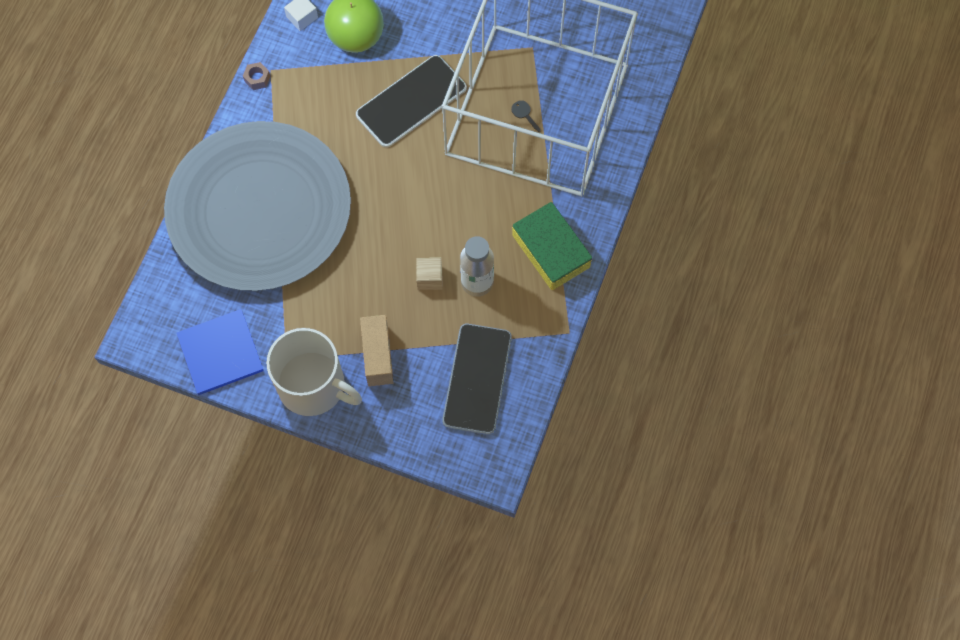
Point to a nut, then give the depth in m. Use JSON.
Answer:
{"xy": [253, 70], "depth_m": 1.933}

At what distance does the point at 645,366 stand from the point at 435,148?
745 mm

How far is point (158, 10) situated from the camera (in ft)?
8.94

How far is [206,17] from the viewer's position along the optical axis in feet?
8.93

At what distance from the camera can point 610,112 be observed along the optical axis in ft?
6.27

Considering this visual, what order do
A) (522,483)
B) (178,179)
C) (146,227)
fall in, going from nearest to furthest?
(522,483), (178,179), (146,227)

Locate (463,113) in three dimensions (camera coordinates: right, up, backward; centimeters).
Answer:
(-2.1, 26.4, -176.6)

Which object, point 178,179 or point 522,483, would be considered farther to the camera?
point 178,179

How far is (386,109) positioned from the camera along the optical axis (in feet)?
6.27

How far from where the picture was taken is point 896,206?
101.49 inches

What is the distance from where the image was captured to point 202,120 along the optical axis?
2.64 m

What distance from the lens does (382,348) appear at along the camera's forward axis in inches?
68.98

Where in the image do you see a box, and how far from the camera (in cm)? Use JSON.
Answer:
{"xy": [376, 350], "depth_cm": 175.1}

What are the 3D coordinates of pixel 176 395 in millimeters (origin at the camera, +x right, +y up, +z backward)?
(-539, -134, -2453)

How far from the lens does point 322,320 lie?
1.81m

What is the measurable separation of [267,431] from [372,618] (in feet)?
1.24

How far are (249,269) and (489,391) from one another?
0.36 meters

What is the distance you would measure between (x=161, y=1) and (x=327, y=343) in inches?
50.58
